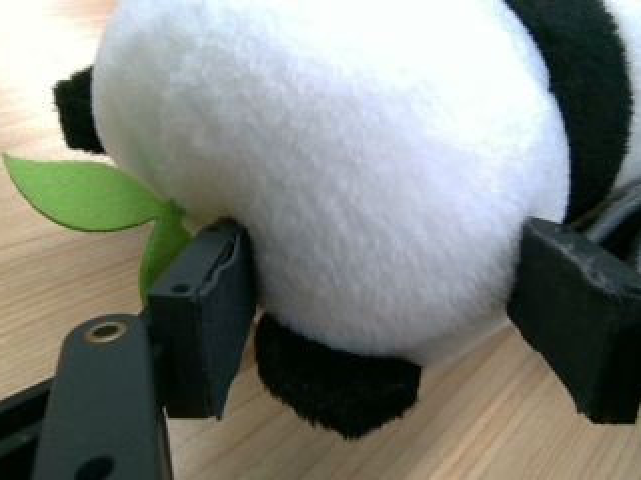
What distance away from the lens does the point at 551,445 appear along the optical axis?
0.506 ft

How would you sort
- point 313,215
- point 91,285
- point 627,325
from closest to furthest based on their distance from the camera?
point 627,325 → point 313,215 → point 91,285

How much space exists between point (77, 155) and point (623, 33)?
20.4 centimetres

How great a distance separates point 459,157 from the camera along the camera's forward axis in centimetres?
8.6

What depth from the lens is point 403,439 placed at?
5.70 inches

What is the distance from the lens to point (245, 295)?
91mm

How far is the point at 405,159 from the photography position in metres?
0.081

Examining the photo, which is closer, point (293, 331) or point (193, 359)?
point (193, 359)

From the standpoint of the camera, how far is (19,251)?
15.8 cm

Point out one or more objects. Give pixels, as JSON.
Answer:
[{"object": "green felt leaf", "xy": [83, 189]}]

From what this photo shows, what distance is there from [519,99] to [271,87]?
0.190 ft

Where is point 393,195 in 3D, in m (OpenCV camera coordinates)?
(0.014, -0.008, 0.081)

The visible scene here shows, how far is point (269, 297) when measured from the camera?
0.097m

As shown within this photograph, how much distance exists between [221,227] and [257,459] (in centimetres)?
8.1

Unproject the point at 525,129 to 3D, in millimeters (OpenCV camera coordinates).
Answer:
(47, -25, 97)

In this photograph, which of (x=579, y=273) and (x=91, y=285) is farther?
(x=91, y=285)

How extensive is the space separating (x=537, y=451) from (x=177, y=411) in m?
0.136

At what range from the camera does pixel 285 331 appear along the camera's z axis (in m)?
0.099
